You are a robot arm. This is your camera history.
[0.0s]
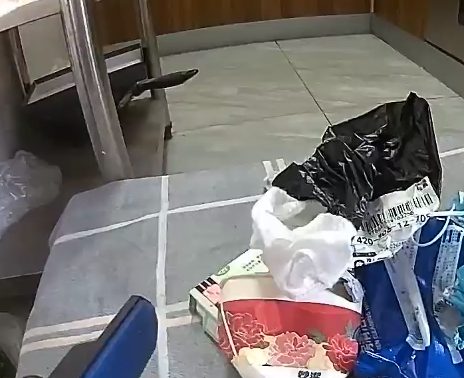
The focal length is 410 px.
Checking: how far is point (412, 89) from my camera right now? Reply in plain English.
1152 mm, roughly.

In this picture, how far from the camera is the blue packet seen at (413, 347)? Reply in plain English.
I'd estimate 221 mm.

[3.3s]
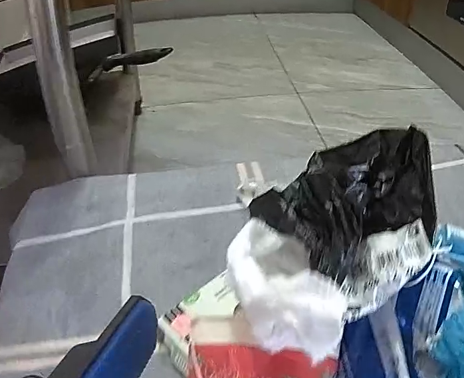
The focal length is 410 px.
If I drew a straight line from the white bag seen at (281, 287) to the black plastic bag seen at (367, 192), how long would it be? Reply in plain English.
Around 81 mm, point to point.

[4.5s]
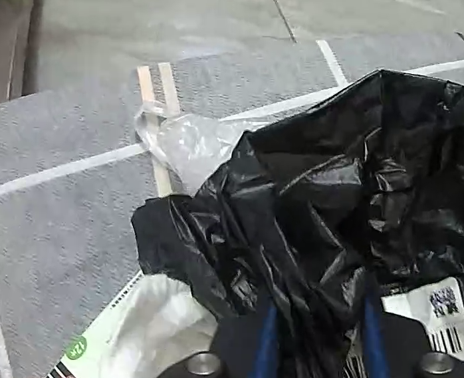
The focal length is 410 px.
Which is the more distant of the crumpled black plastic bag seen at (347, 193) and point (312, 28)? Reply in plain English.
I'd go with point (312, 28).

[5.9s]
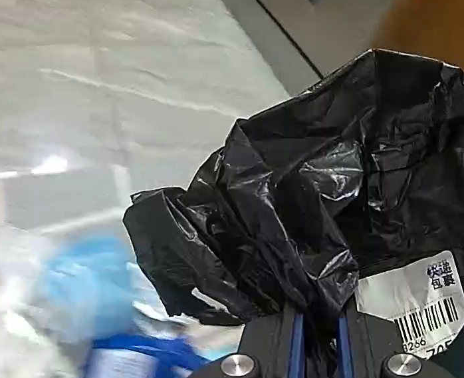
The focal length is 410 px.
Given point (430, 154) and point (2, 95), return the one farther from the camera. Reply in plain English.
Point (2, 95), by depth.

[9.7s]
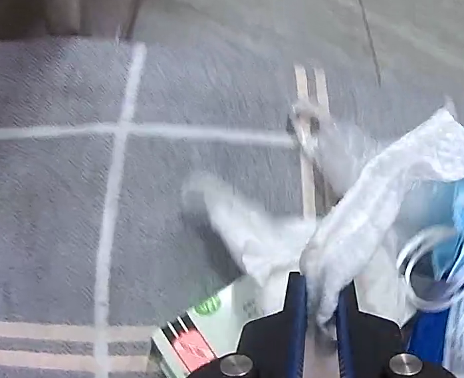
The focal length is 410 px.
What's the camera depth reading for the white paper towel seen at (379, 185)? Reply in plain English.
Depth: 120 mm.

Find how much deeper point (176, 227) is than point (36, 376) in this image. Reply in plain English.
by 48 mm

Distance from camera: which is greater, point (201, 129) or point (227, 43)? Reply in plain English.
The more distant is point (227, 43).

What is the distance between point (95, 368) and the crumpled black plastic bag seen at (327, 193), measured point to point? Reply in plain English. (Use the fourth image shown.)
The distance is about 187 mm.

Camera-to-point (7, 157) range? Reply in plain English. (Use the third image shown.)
Point (7, 157) sits about 240 mm away.

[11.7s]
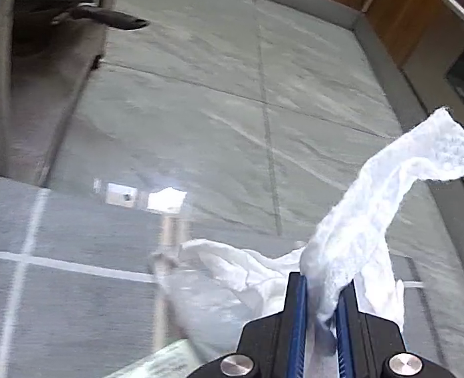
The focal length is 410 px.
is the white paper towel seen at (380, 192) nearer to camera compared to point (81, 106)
yep

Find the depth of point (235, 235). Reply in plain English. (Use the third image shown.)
About 121 mm from the camera.

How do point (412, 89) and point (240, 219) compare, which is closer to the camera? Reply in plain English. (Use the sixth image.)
I'd say point (240, 219).

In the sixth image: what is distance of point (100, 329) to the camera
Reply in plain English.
I'd say 281 mm.

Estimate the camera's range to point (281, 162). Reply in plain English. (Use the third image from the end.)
115 mm from the camera.

